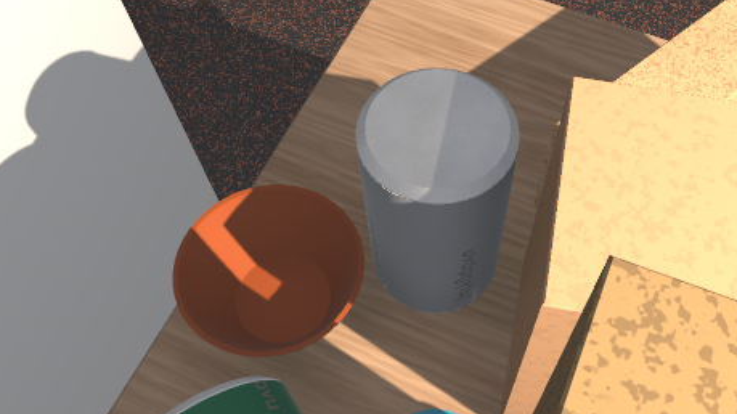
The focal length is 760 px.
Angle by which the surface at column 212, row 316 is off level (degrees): 65
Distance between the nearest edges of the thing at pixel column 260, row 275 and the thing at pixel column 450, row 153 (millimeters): 5
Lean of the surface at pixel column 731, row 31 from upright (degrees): 90
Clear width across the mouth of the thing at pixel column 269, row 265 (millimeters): 85
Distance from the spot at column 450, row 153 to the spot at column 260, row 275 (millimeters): 154
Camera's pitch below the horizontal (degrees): 60
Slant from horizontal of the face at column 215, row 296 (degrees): 64
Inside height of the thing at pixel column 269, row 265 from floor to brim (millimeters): 39
